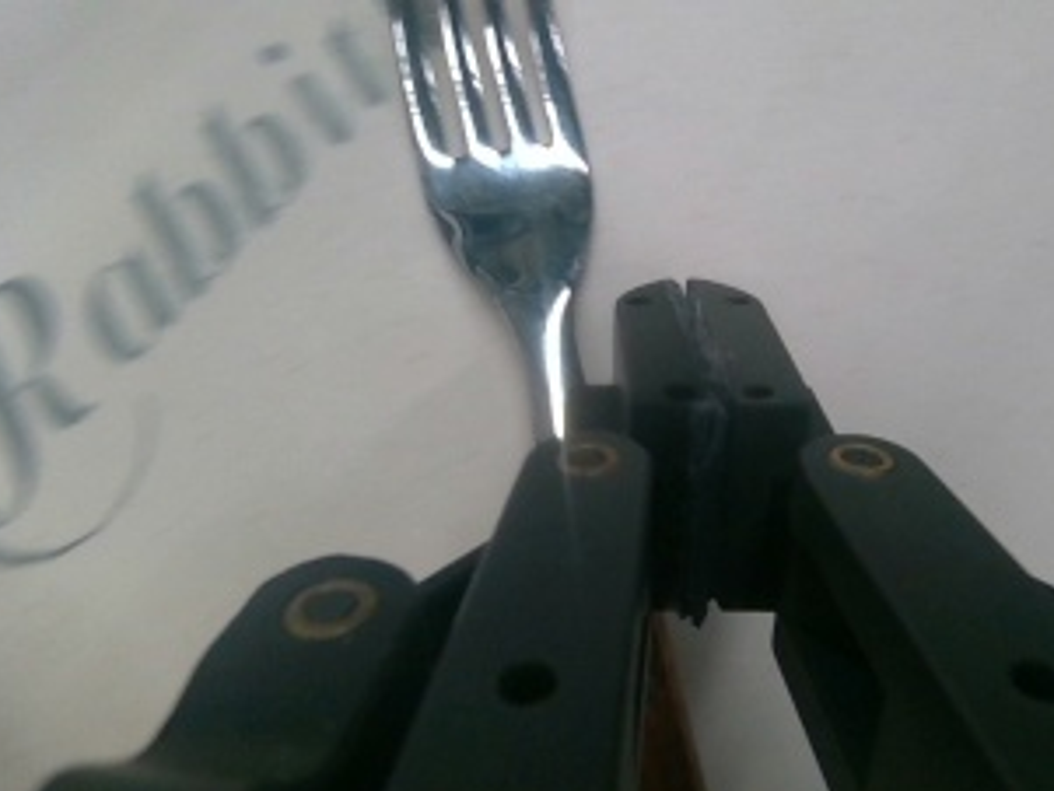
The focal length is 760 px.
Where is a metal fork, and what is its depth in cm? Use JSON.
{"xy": [502, 166], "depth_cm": 11.1}
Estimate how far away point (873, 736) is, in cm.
6.6
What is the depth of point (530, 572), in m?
0.064
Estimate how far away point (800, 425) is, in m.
0.082
